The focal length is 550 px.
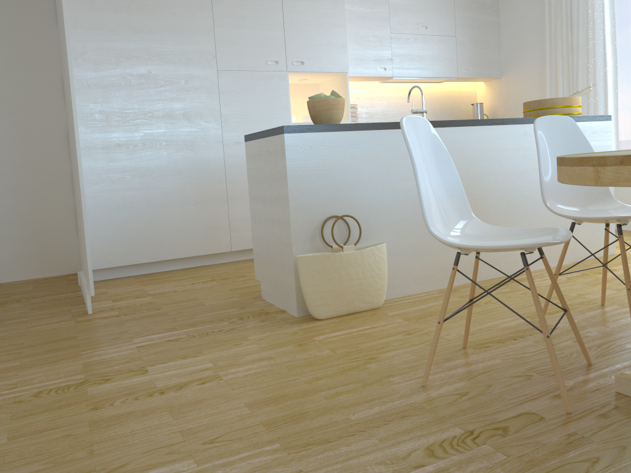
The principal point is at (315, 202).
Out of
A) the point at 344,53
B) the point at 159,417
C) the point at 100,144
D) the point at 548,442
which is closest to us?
the point at 548,442

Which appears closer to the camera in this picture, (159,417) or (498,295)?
(159,417)

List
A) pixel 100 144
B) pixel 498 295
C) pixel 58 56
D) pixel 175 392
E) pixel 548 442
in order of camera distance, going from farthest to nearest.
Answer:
pixel 58 56
pixel 100 144
pixel 498 295
pixel 175 392
pixel 548 442

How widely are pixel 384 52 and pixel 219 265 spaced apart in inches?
101

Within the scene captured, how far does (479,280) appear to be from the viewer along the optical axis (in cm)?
322

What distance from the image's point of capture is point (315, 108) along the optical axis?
2.85 meters

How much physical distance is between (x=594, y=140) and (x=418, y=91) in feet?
8.25

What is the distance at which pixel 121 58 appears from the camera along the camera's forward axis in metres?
4.01

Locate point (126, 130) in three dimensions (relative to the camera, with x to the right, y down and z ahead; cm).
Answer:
(-140, -53, 404)

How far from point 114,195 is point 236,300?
147 cm

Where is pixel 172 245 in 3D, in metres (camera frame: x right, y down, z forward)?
(-1.11, 0.33, 4.21)

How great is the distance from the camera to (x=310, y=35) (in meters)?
4.67

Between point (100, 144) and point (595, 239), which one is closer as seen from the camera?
point (595, 239)

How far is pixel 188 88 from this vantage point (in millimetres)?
4228

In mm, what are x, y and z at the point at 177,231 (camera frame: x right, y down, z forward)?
(-1067, 231, 4224)

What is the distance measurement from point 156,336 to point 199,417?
3.13 ft

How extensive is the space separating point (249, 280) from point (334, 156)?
1316 millimetres

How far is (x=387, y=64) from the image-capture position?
525 cm

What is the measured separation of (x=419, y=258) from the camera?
3027 mm

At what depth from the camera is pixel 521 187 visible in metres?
3.34

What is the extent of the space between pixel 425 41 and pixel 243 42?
1988 mm

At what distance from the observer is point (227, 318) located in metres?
2.78

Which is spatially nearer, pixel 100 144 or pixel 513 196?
pixel 513 196
